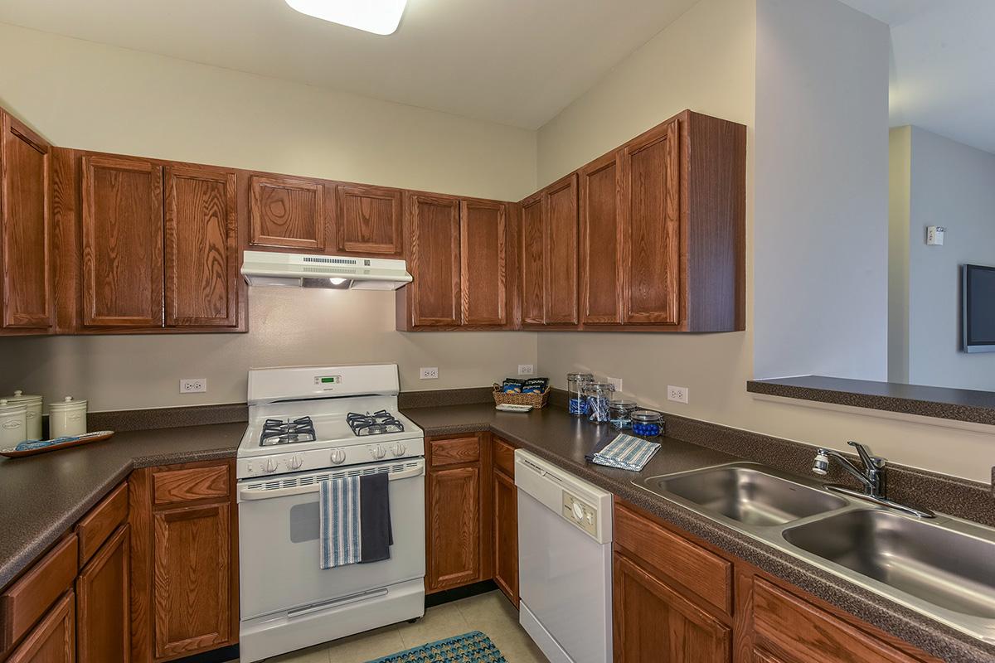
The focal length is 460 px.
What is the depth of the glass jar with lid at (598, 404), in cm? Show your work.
Opposite edges: (599, 381), (599, 423)
True size ≈ 22.9 cm
Size in pixels = 423 − 381 = 42 px
Depth = focal length × true size / size in pixels = 460 × 22.9 / 42 = 250.8 cm
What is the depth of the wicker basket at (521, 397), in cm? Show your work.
Opposite edges: (492, 397), (549, 397)
True size ≈ 35.1 cm
Size in pixels = 549 − 492 = 57 px
Depth = focal length × true size / size in pixels = 460 × 35.1 / 57 = 283.3 cm
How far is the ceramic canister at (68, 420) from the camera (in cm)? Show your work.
Opposite edges: (68, 395), (68, 437)
True size ≈ 19.0 cm
Size in pixels = 437 − 395 = 42 px
Depth = focal length × true size / size in pixels = 460 × 19.0 / 42 = 208.1 cm
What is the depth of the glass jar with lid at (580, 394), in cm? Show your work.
Opposite edges: (580, 372), (580, 416)
True size ≈ 25.8 cm
Size in pixels = 416 − 372 = 44 px
Depth = focal length × true size / size in pixels = 460 × 25.8 / 44 = 269.7 cm
